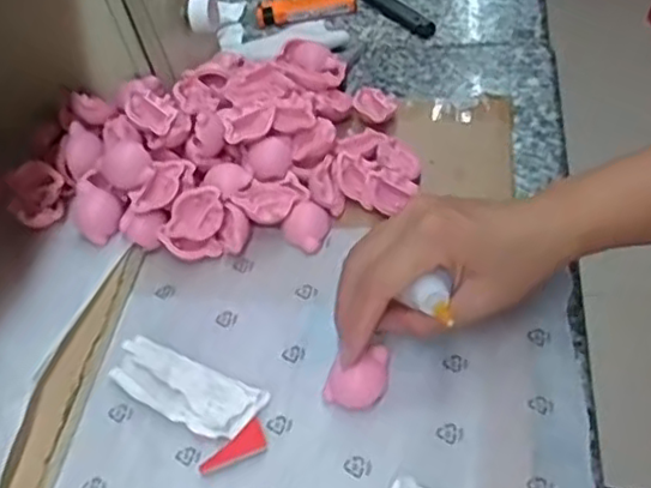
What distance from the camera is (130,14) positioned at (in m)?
0.45

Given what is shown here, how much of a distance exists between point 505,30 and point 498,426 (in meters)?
0.34

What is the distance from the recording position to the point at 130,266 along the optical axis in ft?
1.49

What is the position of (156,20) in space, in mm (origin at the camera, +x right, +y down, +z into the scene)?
(-106, -141, 485)

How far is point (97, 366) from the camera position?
414 millimetres

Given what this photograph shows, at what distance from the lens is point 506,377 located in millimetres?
375

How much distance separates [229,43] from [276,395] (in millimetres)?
335

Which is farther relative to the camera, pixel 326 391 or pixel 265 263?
pixel 265 263

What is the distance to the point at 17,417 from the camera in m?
0.38

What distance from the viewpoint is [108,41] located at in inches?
18.11

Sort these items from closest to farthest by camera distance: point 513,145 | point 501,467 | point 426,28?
point 501,467 → point 513,145 → point 426,28

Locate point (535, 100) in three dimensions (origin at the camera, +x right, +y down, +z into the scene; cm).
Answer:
(14.2, -9.8, 51.4)

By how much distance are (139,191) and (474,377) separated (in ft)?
0.72

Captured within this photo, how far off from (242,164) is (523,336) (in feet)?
0.65

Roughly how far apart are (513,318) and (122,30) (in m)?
0.28

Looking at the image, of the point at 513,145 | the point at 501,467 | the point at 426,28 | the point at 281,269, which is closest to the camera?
the point at 501,467

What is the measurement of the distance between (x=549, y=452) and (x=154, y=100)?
300 millimetres

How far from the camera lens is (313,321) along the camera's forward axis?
41.3 cm

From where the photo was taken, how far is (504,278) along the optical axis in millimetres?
357

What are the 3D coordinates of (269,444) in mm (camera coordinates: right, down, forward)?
(-27, 96, 373)

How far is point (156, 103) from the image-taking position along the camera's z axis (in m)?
0.47

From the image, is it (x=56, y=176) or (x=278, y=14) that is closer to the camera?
(x=56, y=176)

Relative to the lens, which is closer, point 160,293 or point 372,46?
point 160,293
